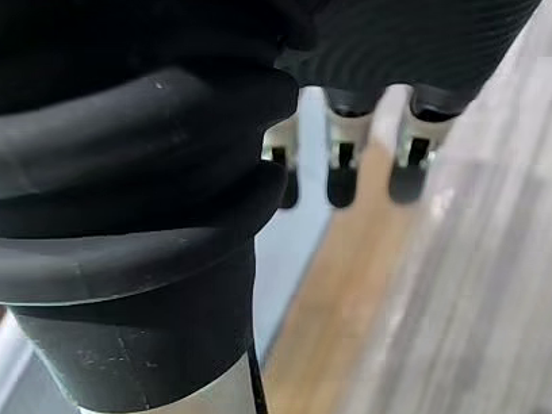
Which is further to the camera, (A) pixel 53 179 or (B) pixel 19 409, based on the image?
(B) pixel 19 409

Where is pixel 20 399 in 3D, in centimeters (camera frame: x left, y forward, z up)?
(19.5, 30.5, -14.8)

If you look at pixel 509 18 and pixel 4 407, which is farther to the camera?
pixel 4 407

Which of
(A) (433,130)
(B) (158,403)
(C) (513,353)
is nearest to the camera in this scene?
(B) (158,403)

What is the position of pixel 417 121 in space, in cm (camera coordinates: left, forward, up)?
(-4.1, 12.0, 2.4)

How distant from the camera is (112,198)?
0.171 feet

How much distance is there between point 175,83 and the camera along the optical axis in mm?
49

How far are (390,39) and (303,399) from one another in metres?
0.612

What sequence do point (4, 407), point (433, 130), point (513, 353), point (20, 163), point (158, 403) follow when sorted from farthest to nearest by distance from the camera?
point (513, 353), point (4, 407), point (433, 130), point (158, 403), point (20, 163)

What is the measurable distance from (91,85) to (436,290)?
57.3 cm

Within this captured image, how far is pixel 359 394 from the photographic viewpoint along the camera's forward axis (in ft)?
1.813

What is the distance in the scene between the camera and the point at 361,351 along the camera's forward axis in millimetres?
579

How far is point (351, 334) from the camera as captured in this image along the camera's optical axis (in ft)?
1.965

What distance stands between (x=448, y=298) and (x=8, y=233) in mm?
564

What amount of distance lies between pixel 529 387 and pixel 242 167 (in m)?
0.521

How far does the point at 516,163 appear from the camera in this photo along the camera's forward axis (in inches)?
21.86

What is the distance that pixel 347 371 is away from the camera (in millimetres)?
579

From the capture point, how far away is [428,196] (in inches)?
24.25

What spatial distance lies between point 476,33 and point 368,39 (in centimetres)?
1.9

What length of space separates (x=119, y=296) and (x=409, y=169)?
0.371ft

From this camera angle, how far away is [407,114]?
0.122 meters

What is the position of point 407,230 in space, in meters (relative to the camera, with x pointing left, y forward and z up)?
(-0.202, 0.614, -0.037)
